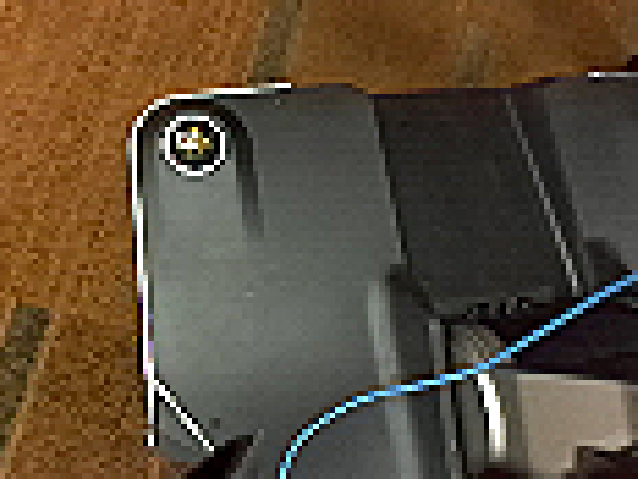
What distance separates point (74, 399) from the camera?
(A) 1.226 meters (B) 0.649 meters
B
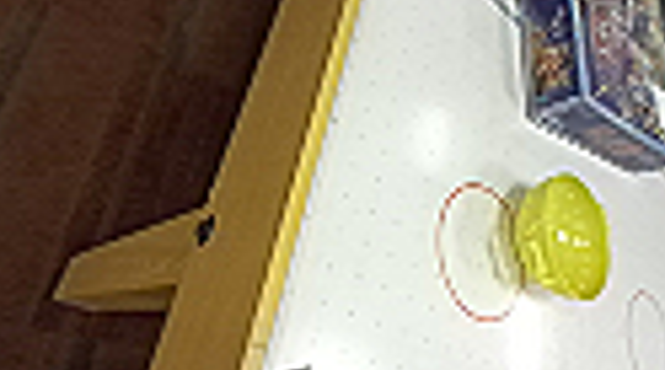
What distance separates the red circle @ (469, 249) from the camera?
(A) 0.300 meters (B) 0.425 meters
B
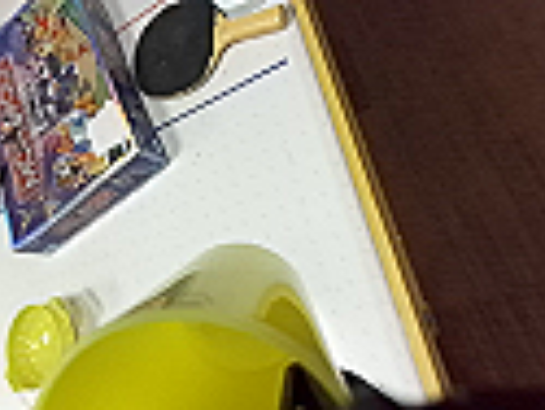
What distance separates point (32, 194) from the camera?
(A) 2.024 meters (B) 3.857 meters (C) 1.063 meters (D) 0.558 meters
D
